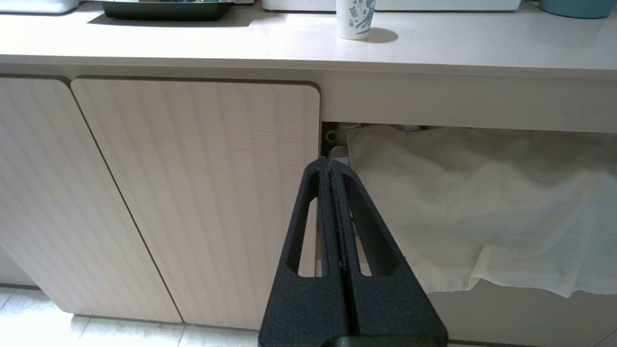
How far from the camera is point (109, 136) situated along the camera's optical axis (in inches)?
24.44

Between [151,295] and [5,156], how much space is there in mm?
515

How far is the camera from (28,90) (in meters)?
0.573

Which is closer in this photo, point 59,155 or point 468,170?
point 59,155

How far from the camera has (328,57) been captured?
520 mm

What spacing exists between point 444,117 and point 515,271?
480mm

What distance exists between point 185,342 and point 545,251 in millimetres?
1031

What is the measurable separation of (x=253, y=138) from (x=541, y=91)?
44.7 centimetres

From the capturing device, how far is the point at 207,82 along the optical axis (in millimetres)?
539

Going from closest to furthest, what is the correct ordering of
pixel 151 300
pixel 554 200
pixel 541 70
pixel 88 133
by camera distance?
1. pixel 541 70
2. pixel 88 133
3. pixel 554 200
4. pixel 151 300

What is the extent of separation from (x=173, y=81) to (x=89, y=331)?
100.3 cm

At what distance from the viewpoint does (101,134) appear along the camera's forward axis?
619 mm

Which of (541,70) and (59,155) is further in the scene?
(59,155)

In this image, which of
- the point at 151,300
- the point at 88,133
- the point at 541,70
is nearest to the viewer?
the point at 541,70

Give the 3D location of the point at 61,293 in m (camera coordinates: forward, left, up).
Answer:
(1.039, 0.761, -0.371)

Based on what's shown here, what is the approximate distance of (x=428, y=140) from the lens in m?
0.856

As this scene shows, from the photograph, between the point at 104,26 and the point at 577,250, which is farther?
the point at 577,250

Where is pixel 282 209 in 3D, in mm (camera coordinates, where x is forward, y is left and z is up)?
(711, 52, -73)

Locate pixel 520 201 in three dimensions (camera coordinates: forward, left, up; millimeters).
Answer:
(786, -472, -62)

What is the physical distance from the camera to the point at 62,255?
897 mm

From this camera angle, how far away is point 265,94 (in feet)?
1.794

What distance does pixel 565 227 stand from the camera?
0.786 metres

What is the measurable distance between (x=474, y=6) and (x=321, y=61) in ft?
1.237
